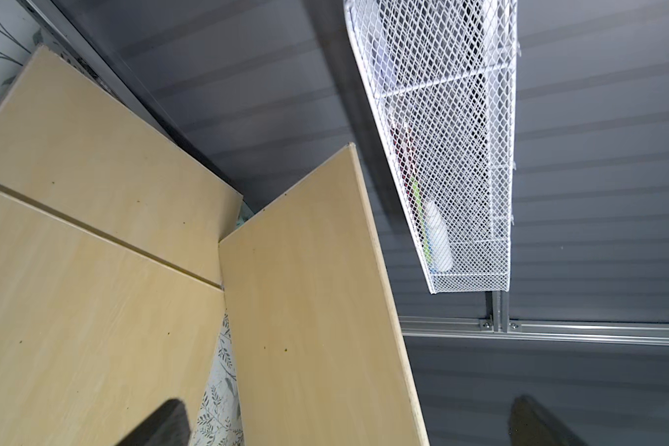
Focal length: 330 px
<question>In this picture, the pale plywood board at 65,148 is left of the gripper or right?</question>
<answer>Left.</answer>
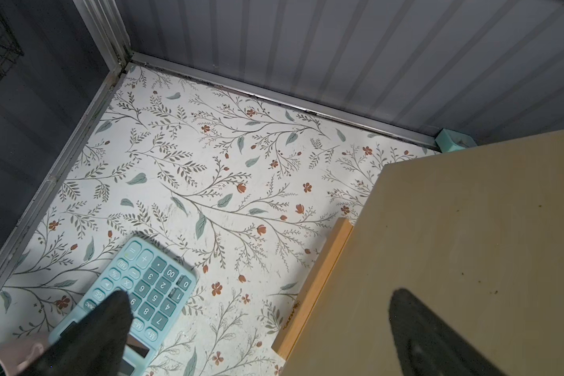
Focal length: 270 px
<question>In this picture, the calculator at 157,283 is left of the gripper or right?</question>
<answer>Left.</answer>
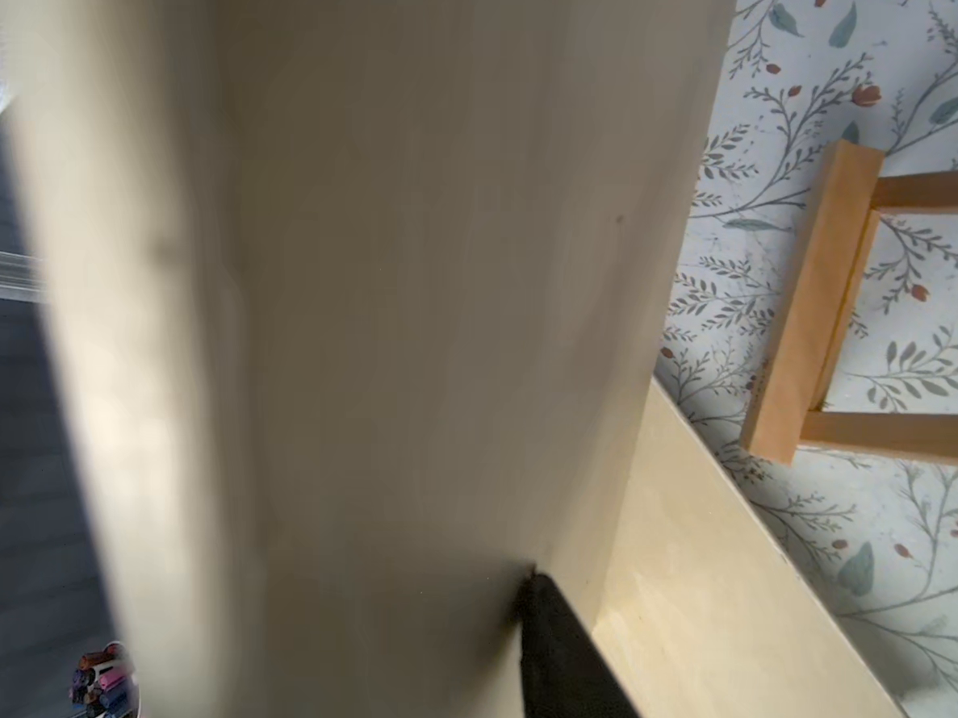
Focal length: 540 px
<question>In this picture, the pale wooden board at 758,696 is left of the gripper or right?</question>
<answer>Right.</answer>
